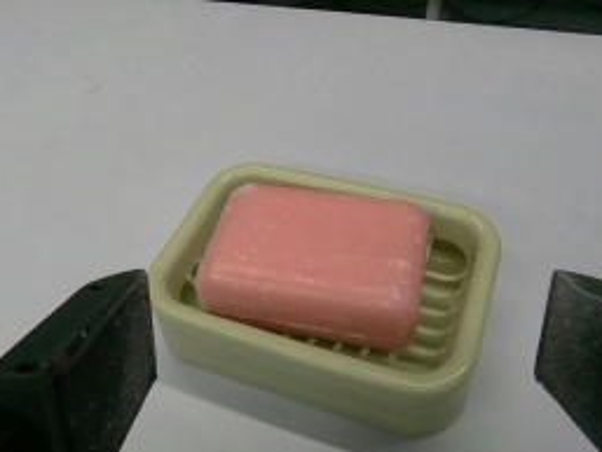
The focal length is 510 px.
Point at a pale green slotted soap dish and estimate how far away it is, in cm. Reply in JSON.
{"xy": [397, 392], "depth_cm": 15.9}
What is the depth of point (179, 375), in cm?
20.0
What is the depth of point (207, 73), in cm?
32.5
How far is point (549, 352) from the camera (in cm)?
9.5
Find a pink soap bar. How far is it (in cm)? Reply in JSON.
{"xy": [312, 263], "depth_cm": 17.1}
